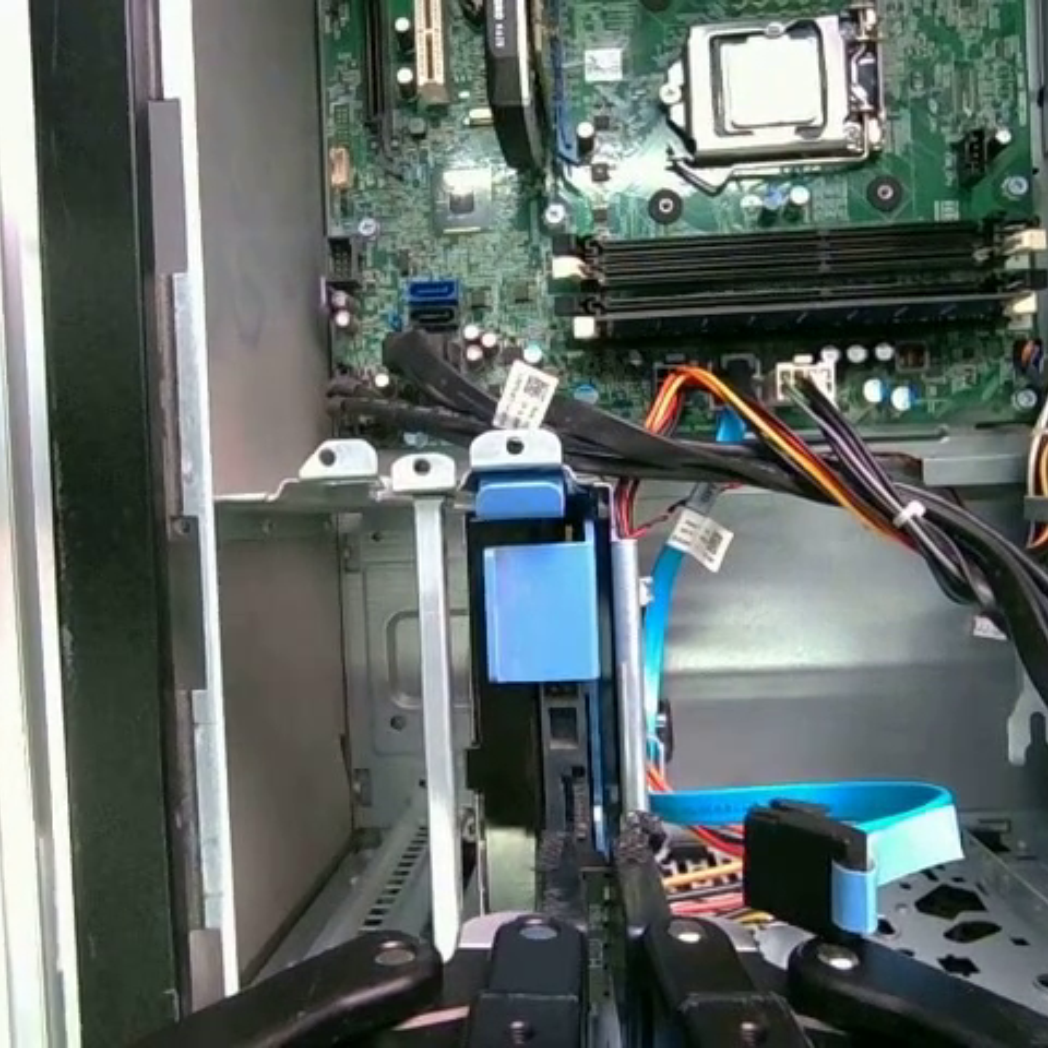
- Is the motherboard @ [608, 195] a place that the blue block @ [538, 588] reaches by moving closer to the camera or farther from the camera?
- Farther.
- For moving the motherboard @ [608, 195] to the blue block @ [538, 588], state the direction in the image: up or down.
- Down.
- Is the width of the blue block @ [538, 588] larger than 0.01 meters? Reply YES or NO.
- YES.
